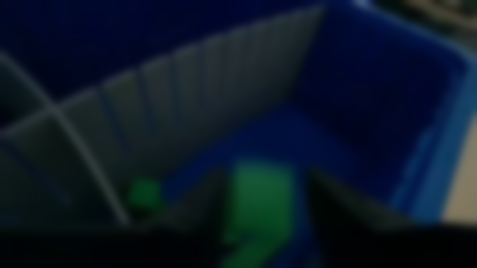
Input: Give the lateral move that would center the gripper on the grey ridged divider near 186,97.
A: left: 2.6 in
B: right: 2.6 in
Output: A
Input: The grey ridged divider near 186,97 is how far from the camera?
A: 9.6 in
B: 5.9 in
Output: A
